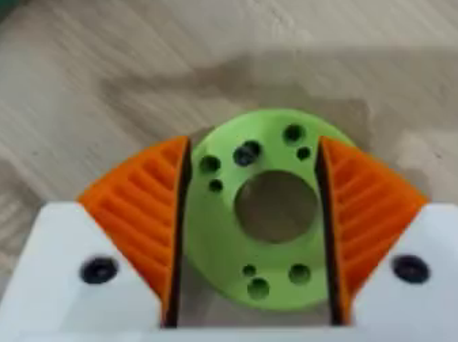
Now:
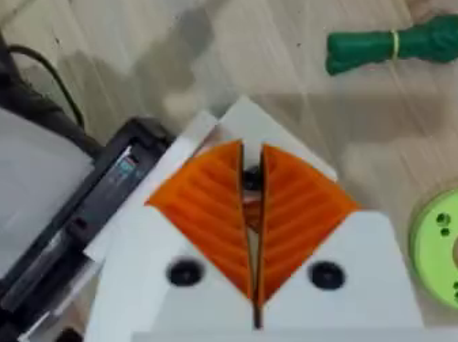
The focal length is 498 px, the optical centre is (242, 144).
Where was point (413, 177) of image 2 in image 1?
[153, 146]
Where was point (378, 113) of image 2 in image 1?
[60, 75]
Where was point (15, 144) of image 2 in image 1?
out of view
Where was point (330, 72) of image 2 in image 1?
out of view
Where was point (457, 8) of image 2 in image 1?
out of view
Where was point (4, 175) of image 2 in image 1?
out of view
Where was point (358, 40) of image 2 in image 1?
out of view
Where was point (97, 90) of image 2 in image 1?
out of view
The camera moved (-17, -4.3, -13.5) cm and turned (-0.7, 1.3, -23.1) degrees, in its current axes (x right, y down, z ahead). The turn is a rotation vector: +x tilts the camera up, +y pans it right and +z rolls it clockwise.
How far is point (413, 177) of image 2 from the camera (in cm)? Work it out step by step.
In image 1: (153, 146)
Lens distortion: small
Without the rotation = (153, 146) rotated by (0.7, -1.3, 23.1) degrees = (149, 103)
Shift in x = 149 − 413 = -264 px
Pixels from centre = 149 − 242 = -93 px
Depth = (focal length × move right − pixels from centre × move ahead) / shift = (498 × (-17) − (-93) × (-13.5)) / (-264) = (-8466 − 1255.5) / (-264) = -9721.5 / (-264) = 36.8 cm
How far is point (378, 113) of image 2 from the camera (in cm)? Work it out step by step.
In image 1: (60, 75)
Lens distortion: small
Without the rotation = (60, 75) rotated by (0.7, -1.3, 23.1) degrees = (90, 0)
Shift in x = 90 − 378 = -288 px
Pixels from centre = 90 − 242 = -152 px
Depth = (focal length × move right − pixels from centre × move ahead) / shift = (498 × (-17) − (-152) × (-13.5)) / (-288) = (-8466 − 2052) / (-288) = -10518 / (-288) = 36.5 cm
